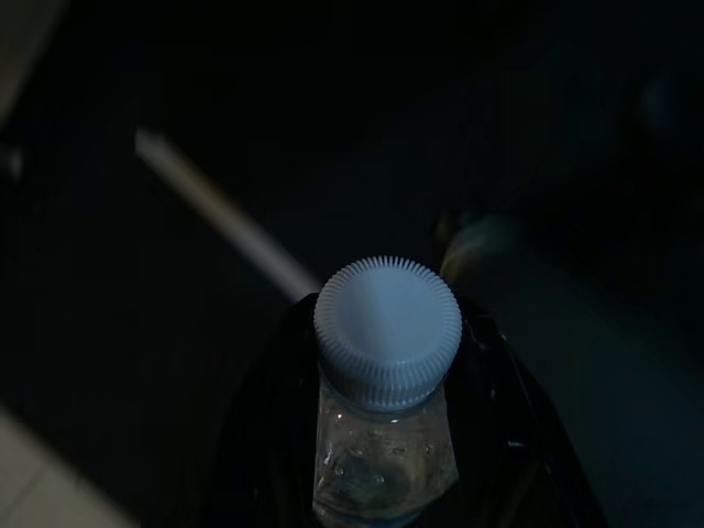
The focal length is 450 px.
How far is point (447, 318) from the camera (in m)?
0.08
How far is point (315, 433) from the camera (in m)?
0.07
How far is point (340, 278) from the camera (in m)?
0.09
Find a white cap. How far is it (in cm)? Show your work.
Position in the image: (387, 318)
Edge pixels: (388, 257), (388, 410)
Size in the image = 410 - 257 = 153 px
Real size ≈ 2.9 cm
Depth = focal length · real size / size in the image = 450 · 2.9 / 153 = 8.5 cm
